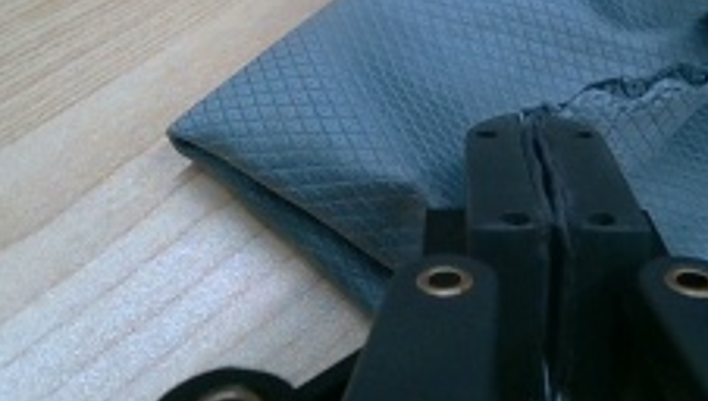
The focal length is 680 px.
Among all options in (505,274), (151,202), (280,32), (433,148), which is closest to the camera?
(505,274)

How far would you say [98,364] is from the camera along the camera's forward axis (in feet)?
0.407

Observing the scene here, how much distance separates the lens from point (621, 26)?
137mm

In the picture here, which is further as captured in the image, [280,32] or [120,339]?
[280,32]

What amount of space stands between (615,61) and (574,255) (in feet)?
0.222

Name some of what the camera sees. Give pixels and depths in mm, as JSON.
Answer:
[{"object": "cloth", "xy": [471, 26], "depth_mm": 130}]

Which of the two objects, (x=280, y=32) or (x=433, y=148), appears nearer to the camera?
(x=433, y=148)

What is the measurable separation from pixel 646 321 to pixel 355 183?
54 mm

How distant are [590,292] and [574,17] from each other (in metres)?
0.080

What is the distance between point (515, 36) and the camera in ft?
0.427

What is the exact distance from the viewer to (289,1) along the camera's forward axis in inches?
6.49

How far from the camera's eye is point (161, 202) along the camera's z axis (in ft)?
0.456

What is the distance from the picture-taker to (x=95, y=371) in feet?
0.405

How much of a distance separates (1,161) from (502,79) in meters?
0.098

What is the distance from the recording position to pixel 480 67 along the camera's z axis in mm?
126

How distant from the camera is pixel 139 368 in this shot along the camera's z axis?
0.124 meters

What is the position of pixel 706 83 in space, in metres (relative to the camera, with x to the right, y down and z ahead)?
(0.063, -0.021, 0.112)

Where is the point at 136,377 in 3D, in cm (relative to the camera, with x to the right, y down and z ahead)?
(-3.5, 2.9, 12.3)
